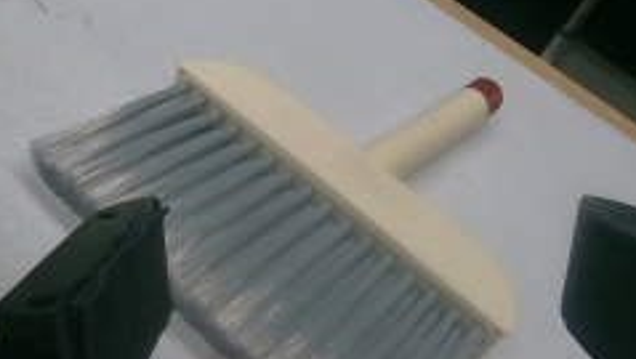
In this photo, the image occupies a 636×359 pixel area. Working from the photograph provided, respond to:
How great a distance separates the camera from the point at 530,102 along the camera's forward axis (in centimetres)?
39.5

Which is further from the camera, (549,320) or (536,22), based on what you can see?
(536,22)

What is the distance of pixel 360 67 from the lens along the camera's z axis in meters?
0.337

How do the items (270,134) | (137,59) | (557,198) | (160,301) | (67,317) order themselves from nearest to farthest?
1. (67,317)
2. (160,301)
3. (270,134)
4. (137,59)
5. (557,198)

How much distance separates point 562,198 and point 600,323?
0.247 m

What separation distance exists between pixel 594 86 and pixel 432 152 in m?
1.549

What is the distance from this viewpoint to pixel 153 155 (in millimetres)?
202

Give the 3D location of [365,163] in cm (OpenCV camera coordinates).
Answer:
(1.9, -0.6, 22.8)

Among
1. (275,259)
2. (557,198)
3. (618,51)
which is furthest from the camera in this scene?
(618,51)

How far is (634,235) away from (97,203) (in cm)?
15.1

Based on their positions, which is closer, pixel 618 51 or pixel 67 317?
pixel 67 317

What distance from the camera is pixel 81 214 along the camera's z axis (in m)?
0.185

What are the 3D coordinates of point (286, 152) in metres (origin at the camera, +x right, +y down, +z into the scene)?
(-0.012, -0.010, 0.217)

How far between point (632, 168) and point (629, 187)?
0.093 feet

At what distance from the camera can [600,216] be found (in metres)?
0.091

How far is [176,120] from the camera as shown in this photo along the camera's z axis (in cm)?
21.9

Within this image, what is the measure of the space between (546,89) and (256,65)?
23.5cm

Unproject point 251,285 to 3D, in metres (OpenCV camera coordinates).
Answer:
(-0.021, 0.033, 0.180)

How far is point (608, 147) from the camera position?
0.393 metres

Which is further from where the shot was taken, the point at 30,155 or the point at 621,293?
the point at 30,155

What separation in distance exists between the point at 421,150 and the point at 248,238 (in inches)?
4.23

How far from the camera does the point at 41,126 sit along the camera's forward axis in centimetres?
21.0

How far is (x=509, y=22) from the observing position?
5.780 ft
